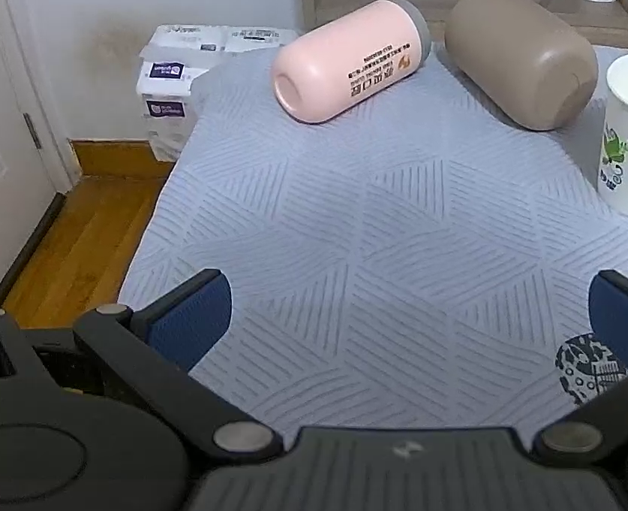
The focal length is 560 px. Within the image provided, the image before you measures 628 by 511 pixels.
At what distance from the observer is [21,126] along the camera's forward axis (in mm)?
1289

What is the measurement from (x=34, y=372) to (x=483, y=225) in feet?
0.864

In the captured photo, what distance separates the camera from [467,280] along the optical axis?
0.276 metres

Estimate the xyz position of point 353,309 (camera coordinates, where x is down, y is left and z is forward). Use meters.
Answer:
(0.027, -0.019, 0.273)

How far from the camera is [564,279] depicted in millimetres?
267

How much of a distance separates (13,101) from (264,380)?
131.0cm

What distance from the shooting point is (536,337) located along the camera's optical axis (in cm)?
24.7

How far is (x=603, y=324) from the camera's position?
12.4 centimetres

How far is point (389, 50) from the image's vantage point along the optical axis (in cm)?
36.8

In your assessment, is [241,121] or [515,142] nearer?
[515,142]

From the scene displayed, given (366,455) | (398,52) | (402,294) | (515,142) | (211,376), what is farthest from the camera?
(398,52)

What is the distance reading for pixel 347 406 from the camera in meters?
0.237

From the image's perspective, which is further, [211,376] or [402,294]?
[402,294]

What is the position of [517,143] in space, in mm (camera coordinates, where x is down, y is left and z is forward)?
(-72, -133, 346)

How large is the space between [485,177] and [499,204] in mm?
26

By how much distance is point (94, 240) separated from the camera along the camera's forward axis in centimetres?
138.9

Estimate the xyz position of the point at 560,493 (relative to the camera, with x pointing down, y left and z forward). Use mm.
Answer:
(27, -25, 53)

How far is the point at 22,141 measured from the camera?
130.5 centimetres

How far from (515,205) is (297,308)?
0.139 meters

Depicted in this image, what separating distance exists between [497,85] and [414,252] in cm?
13.6

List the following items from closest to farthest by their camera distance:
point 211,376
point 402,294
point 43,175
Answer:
point 211,376 < point 402,294 < point 43,175

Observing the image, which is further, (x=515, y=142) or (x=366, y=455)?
(x=515, y=142)

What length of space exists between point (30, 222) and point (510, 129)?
1365 millimetres
